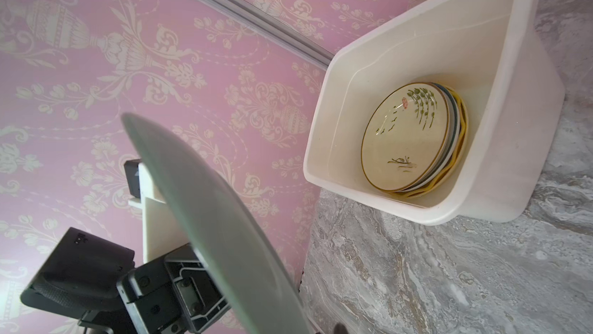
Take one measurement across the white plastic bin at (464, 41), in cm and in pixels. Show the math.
Actual span ≈ 34.6 cm
Opposite edges: (329, 66), (555, 128)
Span in the image = √((555 - 329)² + (128 - 66)²) = 234 px
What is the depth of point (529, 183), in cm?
29.3
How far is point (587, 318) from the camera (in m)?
0.252
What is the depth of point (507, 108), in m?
0.216
